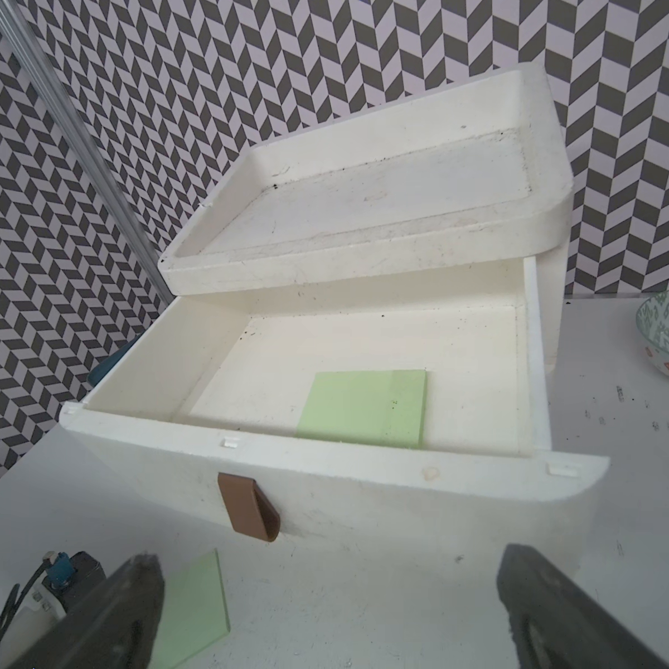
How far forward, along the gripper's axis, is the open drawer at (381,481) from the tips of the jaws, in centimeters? about 4 centimeters
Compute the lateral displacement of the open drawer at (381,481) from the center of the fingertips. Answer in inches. 1 inch to the right
